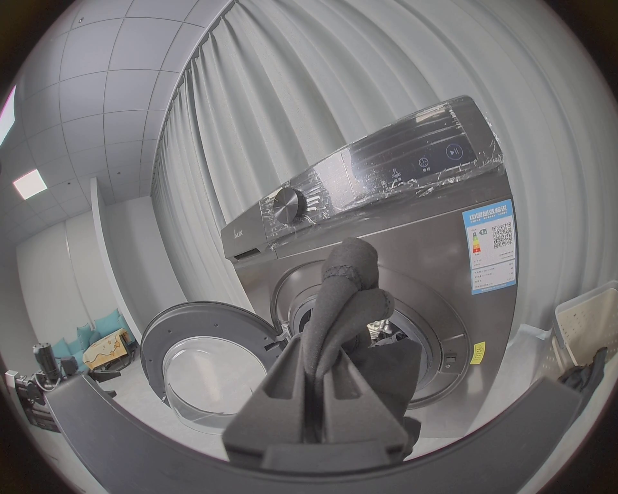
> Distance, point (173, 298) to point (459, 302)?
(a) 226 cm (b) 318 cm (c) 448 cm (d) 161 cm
(c)
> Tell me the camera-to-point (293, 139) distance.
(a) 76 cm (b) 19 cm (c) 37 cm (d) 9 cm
(a)
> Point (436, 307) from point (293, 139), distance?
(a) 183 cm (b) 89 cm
(b)
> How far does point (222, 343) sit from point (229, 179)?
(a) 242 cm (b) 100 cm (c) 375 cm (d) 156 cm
(b)
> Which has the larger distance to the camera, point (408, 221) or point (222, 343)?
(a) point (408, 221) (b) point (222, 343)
(b)
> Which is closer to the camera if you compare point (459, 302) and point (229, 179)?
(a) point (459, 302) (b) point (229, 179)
(a)
